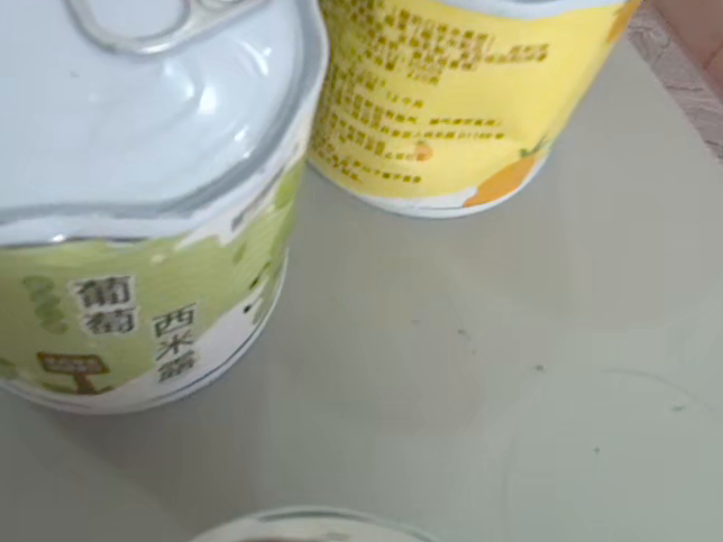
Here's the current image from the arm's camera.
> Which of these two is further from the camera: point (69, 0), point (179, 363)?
point (179, 363)
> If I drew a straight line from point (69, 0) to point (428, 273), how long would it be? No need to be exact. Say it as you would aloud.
ninety-four millimetres
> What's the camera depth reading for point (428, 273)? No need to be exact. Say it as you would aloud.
one hundred seventy-four millimetres
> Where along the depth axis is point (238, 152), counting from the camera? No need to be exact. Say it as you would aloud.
one hundred six millimetres
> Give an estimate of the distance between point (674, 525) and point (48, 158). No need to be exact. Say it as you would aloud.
one hundred thirty-six millimetres
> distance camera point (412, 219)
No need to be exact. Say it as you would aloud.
one hundred eighty millimetres
